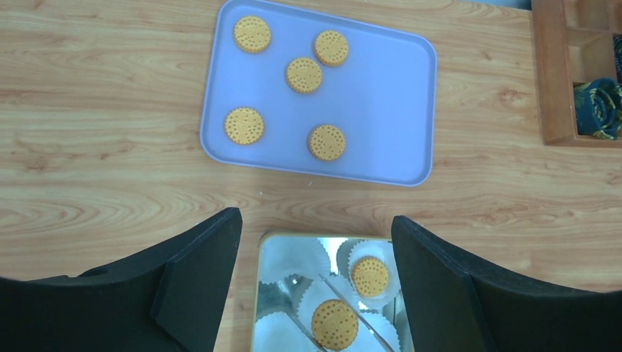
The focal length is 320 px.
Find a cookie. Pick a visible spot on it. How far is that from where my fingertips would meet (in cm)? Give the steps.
Where the fingertips would meet: at (315, 218), depth ≈ 14.9 cm
Cookie: at (251, 29), depth ≈ 40.9 cm
Forward = object depth − fingertip depth = 40.9 − 14.9 = 26.0 cm
Right of the fingertips ≈ -8.3 cm
Down from the fingertips ≈ -21.2 cm
Distance = √(forward² + right² + down²) = √(26.0² + (-8.3)² + (-21.2)²) = 34.6 cm
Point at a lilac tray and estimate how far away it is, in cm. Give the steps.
Pixel: (374, 95)
Edge pixels: (208, 77), (434, 106)
Span in pixels = √((434 − 208)² + (106 − 77)²) = 228 px
Real span ≈ 31.2 cm
Depth = focal length × real span / span in pixels = 320 × 31.2 / 228 = 43.8 cm
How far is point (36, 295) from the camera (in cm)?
4.4
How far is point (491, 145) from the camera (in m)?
0.475
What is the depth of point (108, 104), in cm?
37.5
